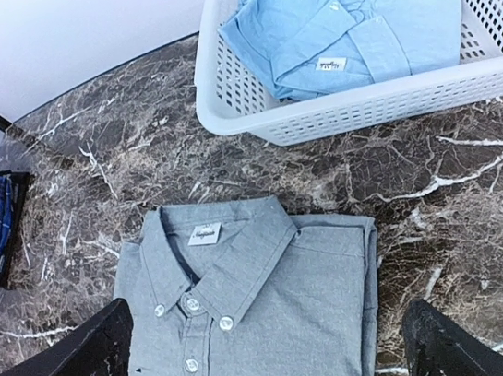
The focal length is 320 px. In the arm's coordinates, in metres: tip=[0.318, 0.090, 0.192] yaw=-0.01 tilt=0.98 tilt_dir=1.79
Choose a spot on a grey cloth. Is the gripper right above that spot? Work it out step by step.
Grey cloth: at (273, 301)
Where the gripper would land: (334, 315)
Error right in the image ≈ -0.048 m
Error up in the image ≈ 0.014 m
Image right, in the arm's axes = (cos(yaw), sin(yaw)) = (cos(-0.01), sin(-0.01)) = (1.000, -0.010)
Image up, in the arm's axes = (-sin(yaw), cos(yaw)) = (0.010, 1.000)
Move = error right × image right + error up × image up = -0.048 × (1.000, -0.010) + 0.014 × (0.010, 1.000) = (-0.048, 0.014) m
Target = tip + move = (0.318, 0.090) + (-0.048, 0.014) = (0.270, 0.104) m
Length of the move = √((-0.048)² + 0.014²) = 0.050 m
Lined up (within 0.02 m)? 0.050 ≥ 0.02, so no
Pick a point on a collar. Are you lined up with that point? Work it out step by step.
Collar: at (226, 290)
Where the gripper would land: (334, 315)
Error right in the image ≈ -0.085 m
Error up in the image ≈ 0.023 m
Image right, in the arm's axes = (cos(yaw), sin(yaw)) = (cos(-0.01), sin(-0.01)) = (1.000, -0.010)
Image up, in the arm's axes = (-sin(yaw), cos(yaw)) = (0.010, 1.000)
Move = error right × image right + error up × image up = -0.085 × (1.000, -0.010) + 0.023 × (0.010, 1.000) = (-0.085, 0.024) m
Target = tip + move = (0.318, 0.090) + (-0.085, 0.024) = (0.233, 0.114) m
Length of the move = √((-0.085)² + 0.024²) = 0.088 m
Lined up (within 0.02 m)? 0.088 ≥ 0.02, so no
